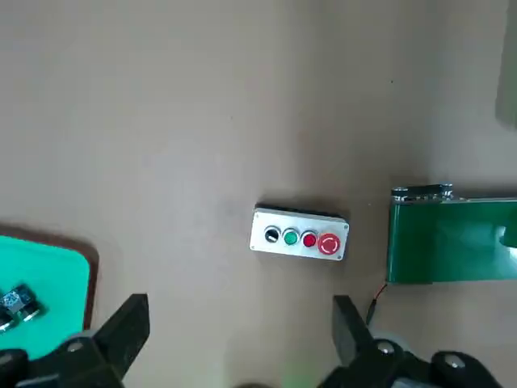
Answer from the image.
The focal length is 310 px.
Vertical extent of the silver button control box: 8.8 centimeters
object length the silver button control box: 17.0 centimeters
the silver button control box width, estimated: 7.8 centimeters
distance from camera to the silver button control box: 55.0 centimeters
